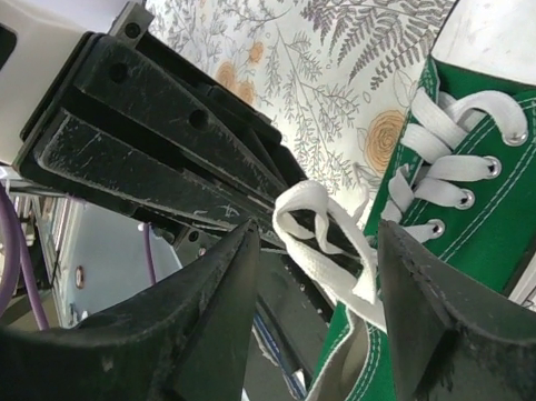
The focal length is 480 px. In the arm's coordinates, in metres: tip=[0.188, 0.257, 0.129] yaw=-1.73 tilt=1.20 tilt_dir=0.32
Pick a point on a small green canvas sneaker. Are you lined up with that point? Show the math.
Small green canvas sneaker: pixel (500, 169)
Going straight down, the gripper lands at: (475, 224)
Gap right in the picture ~ 0.013 m
Gap up in the picture ~ 0.022 m
Picture right, in the arm's axes = (cos(yaw), sin(yaw)) = (cos(-1.73), sin(-1.73)) = (-0.159, -0.987)
Picture up, in the arm's axes = (-sin(yaw), cos(yaw)) = (0.987, -0.159)
Move = gap right * picture right + gap up * picture up = 0.013 * (-0.159, -0.987) + 0.022 * (0.987, -0.159) = (0.020, -0.016) m
Goal = tip + move = (0.188, 0.257) + (0.020, -0.016) = (0.208, 0.241) m
Length of the move = sqrt(0.020**2 + (-0.016)**2) = 0.026 m
Lined up (within 0.02 m)? 0.026 >= 0.02, so no
